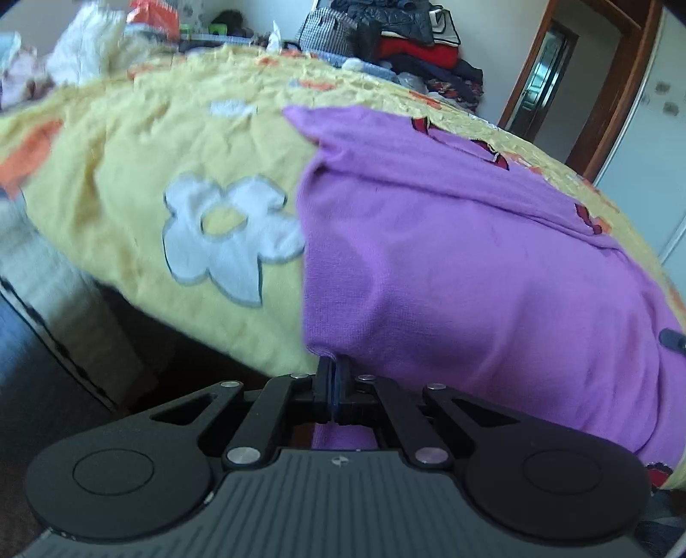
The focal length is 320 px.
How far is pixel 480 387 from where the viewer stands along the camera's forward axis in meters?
0.147

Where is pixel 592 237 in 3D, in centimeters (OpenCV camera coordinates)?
(35.4, -7.0, 33.8)

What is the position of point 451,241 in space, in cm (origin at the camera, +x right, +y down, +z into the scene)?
(8.0, -3.3, 21.6)

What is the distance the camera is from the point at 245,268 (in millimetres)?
169

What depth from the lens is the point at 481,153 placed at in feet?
1.422

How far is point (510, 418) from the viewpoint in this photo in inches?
2.83

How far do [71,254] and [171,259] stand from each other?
7.8 centimetres

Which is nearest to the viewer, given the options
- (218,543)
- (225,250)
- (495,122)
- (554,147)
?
(218,543)

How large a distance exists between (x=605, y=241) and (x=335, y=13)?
1.987 m

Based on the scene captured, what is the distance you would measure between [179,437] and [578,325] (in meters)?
0.233

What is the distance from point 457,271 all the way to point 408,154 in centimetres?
16.9

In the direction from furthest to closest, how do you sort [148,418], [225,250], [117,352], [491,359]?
[117,352]
[225,250]
[491,359]
[148,418]

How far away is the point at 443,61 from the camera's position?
5.340ft

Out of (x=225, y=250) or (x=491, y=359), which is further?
(x=225, y=250)

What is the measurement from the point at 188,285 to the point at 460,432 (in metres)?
0.165

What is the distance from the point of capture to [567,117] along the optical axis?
281.7cm

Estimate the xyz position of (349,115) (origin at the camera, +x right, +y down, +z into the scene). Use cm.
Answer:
(1.4, -21.5, 36.0)

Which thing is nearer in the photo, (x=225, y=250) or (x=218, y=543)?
(x=218, y=543)

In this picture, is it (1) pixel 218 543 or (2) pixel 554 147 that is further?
(2) pixel 554 147

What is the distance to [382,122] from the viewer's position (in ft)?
1.194

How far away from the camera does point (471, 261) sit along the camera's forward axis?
20.2 centimetres

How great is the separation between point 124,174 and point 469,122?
76.5cm

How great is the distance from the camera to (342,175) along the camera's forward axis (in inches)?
9.60
